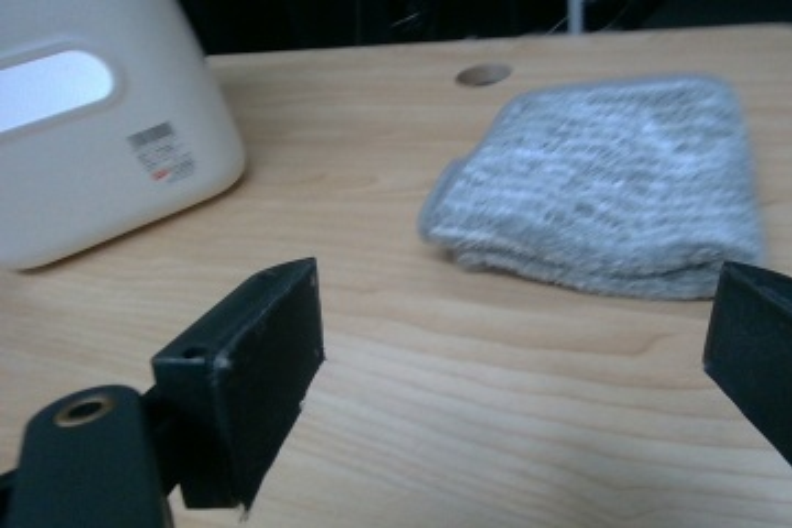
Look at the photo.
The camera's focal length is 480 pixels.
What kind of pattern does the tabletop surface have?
Light wood grain
Please work out how wide the grey cloth near (606, 188) is.
My estimate is 15.0 cm.
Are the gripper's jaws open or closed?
Open
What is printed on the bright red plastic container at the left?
It's white or cream, not red
How far is the thing near (100, 133) from me, looking through this camera?
Approximately 27.0 cm.
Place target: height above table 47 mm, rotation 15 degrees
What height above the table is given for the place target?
The place target's height above the table is 47 mm.
